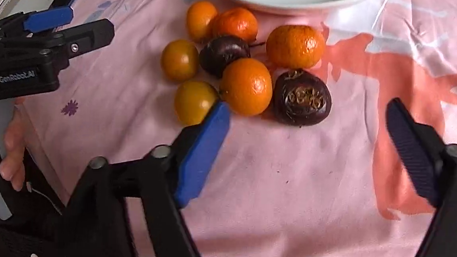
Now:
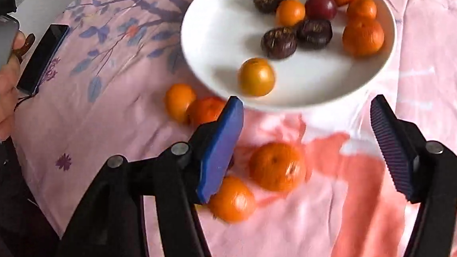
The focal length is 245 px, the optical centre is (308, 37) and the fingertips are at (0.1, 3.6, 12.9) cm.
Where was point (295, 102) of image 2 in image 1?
[316, 1]
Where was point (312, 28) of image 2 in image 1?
out of view
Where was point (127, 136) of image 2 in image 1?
[140, 67]
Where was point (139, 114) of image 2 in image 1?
[155, 43]
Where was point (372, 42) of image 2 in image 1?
out of view
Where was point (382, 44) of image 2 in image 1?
out of view
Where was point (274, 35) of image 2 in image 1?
out of view
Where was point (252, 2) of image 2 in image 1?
out of view
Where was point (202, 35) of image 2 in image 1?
out of view
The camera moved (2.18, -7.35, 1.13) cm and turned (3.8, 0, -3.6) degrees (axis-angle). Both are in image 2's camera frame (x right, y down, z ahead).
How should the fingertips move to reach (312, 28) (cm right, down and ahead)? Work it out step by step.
In image 1: out of view, so can't triangulate
Estimated depth ~ 27.6 cm
Right of the camera = (x - centre x) * depth / focal length = (312 - 308) * 27.6 / 245 = 0.5 cm
Down from the camera = (y - centre y) * depth / focal length = (28 - 37) * 27.6 / 245 = -1.0 cm
Offset = (right, down, depth) - fingertips = (0.5, -1.0, 27.6) - (0.1, 3.6, 12.9) = (0.4, -4.6, 14.7) cm
Between the fingers? no
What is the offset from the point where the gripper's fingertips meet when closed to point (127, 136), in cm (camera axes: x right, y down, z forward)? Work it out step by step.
In image 1: (140, 67)
Lens distortion: too large to triangulate
Estimated depth ~ 18.9 cm
Right of the camera ~ -19.1 cm
Down from the camera ~ 10.4 cm
Offset = (right, down, depth) - fingertips = (-19.1, 10.4, 18.9) - (0.1, 3.6, 12.9) = (-19.2, 6.8, 6.0) cm
Between the fingers? no
